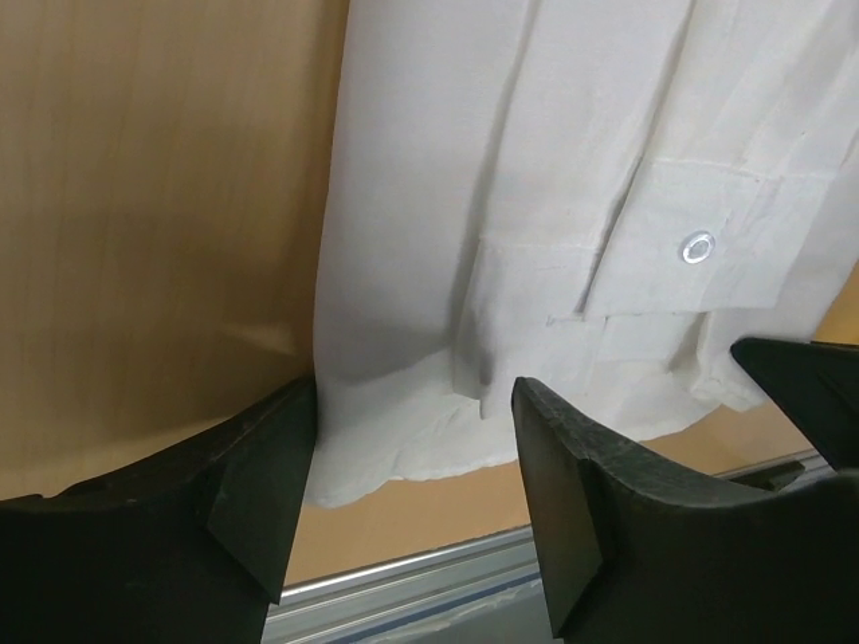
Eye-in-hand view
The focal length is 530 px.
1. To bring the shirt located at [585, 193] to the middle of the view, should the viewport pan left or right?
Right
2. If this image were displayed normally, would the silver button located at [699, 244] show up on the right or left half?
Right
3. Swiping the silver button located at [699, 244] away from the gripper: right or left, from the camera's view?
Right
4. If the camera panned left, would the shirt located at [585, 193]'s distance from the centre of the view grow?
Yes
